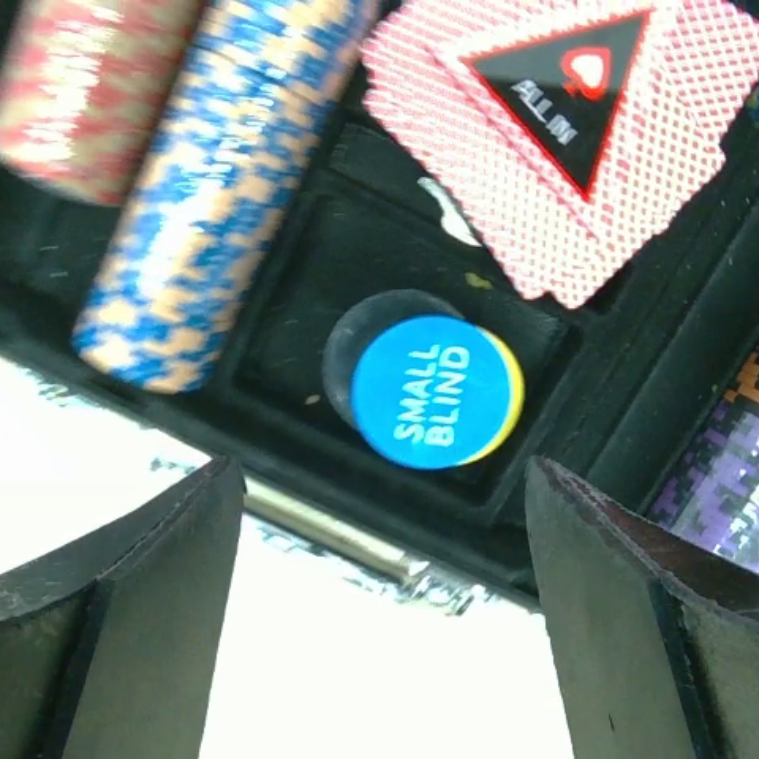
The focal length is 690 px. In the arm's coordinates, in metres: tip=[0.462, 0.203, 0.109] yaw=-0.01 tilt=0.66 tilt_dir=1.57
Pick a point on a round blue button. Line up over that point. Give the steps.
Round blue button: pixel (437, 380)
Where the gripper would land: (382, 435)
Error right in the image ≈ 0.018 m
Error up in the image ≈ 0.018 m
Image right, in the arm's axes = (cos(yaw), sin(yaw)) = (cos(-0.01), sin(-0.01)) = (1.000, -0.010)
Image up, in the arm's axes = (-sin(yaw), cos(yaw)) = (0.010, 1.000)
Move = error right · image right + error up · image up = 0.018 · (1.000, -0.010) + 0.018 · (0.010, 1.000) = (0.018, 0.018) m
New position = tip + move = (0.462, 0.203) + (0.018, 0.018) = (0.480, 0.221) m
Distance to move = √(0.018² + 0.018²) = 0.025 m
Lined up already (within 0.02 m)? 0.025 ≥ 0.02, so no
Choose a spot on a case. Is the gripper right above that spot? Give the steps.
Case: pixel (628, 359)
Where the gripper would land: (382, 435)
Error right in the image ≈ 0.083 m
Error up in the image ≈ 0.024 m
Image right, in the arm's axes = (cos(yaw), sin(yaw)) = (cos(-0.01), sin(-0.01)) = (1.000, -0.010)
Image up, in the arm's axes = (-sin(yaw), cos(yaw)) = (0.010, 1.000)
Move = error right · image right + error up · image up = 0.083 · (1.000, -0.010) + 0.024 · (0.010, 1.000) = (0.083, 0.023) m
New position = tip + move = (0.462, 0.203) + (0.083, 0.023) = (0.545, 0.226) m
Distance to move = √(0.083² + 0.023²) = 0.086 m
Lined up (within 0.02 m)? 0.086 ≥ 0.02, so no
